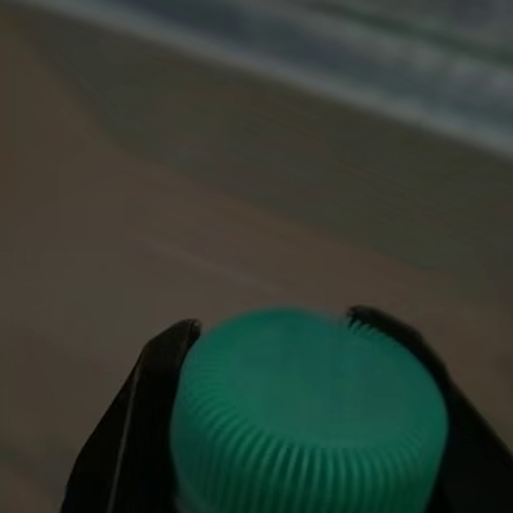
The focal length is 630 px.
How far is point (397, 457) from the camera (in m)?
0.06
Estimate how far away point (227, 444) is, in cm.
6.3
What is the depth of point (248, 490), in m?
0.06
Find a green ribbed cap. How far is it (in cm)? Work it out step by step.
Pixel: (310, 422)
Edge pixels: (174, 412), (432, 482)
Size in the image = √((432 − 174)² + (482 − 412)²) = 267 px
Physical size ≈ 2.8 cm
Depth = focal length × physical size / size in the image = 630 × 2.8 / 267 = 6.6 cm
